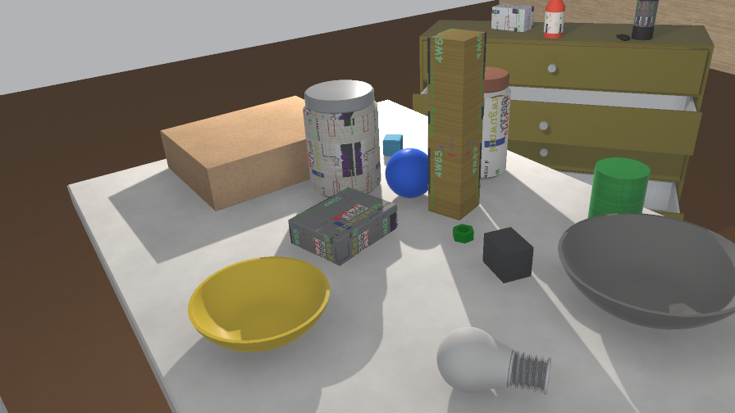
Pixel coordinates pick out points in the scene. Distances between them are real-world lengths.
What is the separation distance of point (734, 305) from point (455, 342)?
0.733ft

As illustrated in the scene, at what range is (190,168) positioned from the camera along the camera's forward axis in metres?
0.708

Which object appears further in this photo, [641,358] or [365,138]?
[365,138]

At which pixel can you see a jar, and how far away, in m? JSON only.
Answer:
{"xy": [342, 137], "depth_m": 0.648}

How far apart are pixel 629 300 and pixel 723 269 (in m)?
0.082

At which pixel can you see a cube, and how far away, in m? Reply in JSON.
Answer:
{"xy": [392, 144], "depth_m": 0.782}

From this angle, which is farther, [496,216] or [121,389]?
[121,389]

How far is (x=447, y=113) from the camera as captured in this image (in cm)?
58.7

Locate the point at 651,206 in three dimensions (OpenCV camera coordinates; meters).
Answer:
(0.985, -0.001, 2.065)

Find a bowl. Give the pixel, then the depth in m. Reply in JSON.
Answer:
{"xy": [259, 303], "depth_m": 0.519}

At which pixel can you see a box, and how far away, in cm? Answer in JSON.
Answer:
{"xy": [240, 152], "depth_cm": 69.1}

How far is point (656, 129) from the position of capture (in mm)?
1759

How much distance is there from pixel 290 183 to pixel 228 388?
1.089 feet

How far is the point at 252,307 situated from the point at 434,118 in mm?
257

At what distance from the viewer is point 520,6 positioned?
2.006m

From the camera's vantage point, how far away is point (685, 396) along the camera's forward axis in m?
0.410

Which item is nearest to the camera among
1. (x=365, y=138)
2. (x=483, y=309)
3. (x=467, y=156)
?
(x=483, y=309)

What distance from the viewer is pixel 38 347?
183.5 cm

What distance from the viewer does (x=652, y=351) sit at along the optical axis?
0.449 m

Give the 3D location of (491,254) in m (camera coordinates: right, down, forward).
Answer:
(0.113, 0.044, 0.544)

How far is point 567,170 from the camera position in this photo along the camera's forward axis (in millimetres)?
2059
